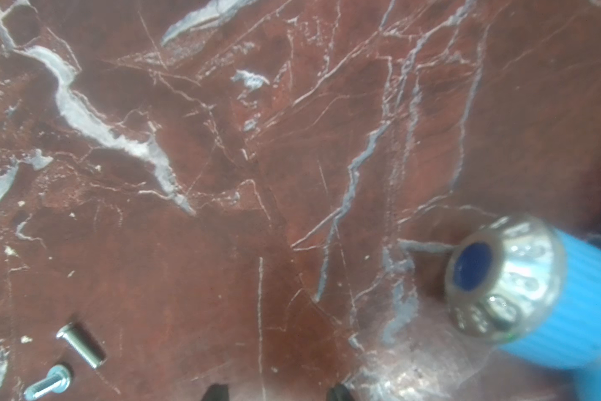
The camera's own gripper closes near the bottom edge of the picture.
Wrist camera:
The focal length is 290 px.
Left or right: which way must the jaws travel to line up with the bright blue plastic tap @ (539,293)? right
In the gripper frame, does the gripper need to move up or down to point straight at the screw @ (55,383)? down
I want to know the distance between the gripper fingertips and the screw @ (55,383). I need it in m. 0.105m
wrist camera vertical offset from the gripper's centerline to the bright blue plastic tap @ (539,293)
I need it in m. 0.043m up
